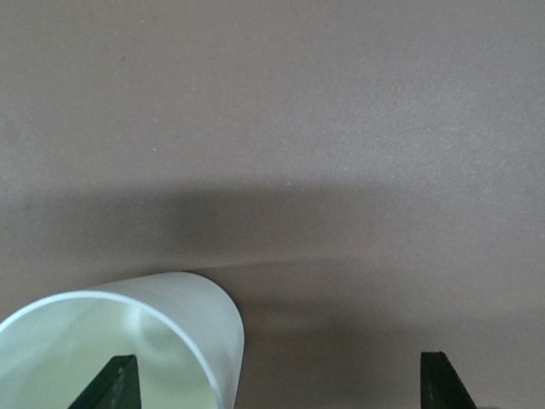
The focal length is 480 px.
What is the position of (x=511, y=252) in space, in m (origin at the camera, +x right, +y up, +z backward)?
(0.100, -0.020, -0.194)

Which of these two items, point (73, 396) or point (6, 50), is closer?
point (73, 396)

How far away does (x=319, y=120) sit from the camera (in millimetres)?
202

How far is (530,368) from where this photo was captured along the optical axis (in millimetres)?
195

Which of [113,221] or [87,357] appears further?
[113,221]

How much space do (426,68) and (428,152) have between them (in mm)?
36

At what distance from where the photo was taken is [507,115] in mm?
192

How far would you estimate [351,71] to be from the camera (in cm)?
20.0

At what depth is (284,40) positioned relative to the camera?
0.20 m

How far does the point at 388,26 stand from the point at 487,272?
0.11 m

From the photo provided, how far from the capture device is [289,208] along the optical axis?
206mm

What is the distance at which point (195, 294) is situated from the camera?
178 mm

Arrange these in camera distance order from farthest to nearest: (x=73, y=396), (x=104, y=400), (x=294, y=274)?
(x=294, y=274) > (x=73, y=396) > (x=104, y=400)

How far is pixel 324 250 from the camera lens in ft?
0.67

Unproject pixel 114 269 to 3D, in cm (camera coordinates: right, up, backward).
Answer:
(-6.9, -2.9, -21.8)

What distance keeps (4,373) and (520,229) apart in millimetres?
193

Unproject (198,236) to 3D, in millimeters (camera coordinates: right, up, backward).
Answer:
(-32, -14, -212)

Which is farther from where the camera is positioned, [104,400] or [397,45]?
[397,45]

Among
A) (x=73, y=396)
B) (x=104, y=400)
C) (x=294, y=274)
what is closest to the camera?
(x=104, y=400)

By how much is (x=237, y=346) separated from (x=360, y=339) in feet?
0.18

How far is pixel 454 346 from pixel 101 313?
147 millimetres

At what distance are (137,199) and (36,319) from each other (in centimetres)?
7.7

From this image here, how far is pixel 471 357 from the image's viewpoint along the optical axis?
0.651 feet
